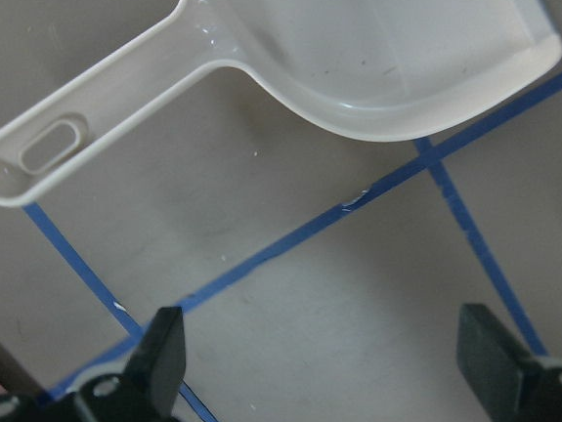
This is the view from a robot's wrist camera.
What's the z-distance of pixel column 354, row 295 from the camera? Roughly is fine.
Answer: ~32cm
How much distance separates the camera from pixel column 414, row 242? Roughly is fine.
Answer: ~31cm
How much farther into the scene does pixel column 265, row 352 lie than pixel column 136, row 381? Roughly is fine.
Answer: ~23cm
